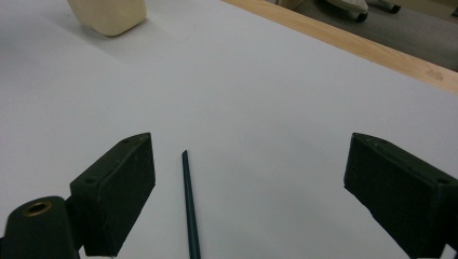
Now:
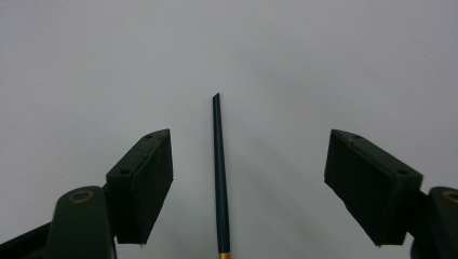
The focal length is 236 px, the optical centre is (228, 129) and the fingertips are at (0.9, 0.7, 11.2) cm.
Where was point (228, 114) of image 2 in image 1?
[195, 166]
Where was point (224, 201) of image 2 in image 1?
[195, 238]
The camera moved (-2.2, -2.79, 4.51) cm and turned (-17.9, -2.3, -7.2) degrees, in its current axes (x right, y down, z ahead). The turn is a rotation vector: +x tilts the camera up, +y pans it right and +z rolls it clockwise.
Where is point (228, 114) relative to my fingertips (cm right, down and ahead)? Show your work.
In image 1: (195, 166)
Lens distortion: small
With the camera's turn undone = (195, 166) rotated by (17.9, 2.3, 7.2) degrees = (205, 88)
Shift in y = 88 - 114 = -26 px
Pixels from centre = 88 - 129 = -41 px
Depth = (focal length · move down - pixels from centre · move ahead) / shift = (236 · (-2.79) - (-41) · 4.51) / (-26) = (-658.44 - (-184.91)) / (-26) = -473.53 / (-26) = 18.2 cm
Right of the camera = (x - centre x) · depth / focal length = (228 - 228) · 18.2 / 236 = 0.0 cm
Down from the camera = (y - centre y) · depth / focal length = (114 - 129) · 18.2 / 236 = -1.2 cm
Offset = (right, down, depth) - fingertips = (0.0, -1.2, 18.2) - (0.9, 0.7, 11.2) = (-0.9, -1.9, 7.0) cm
Would the fingertips close on that exact spot? no
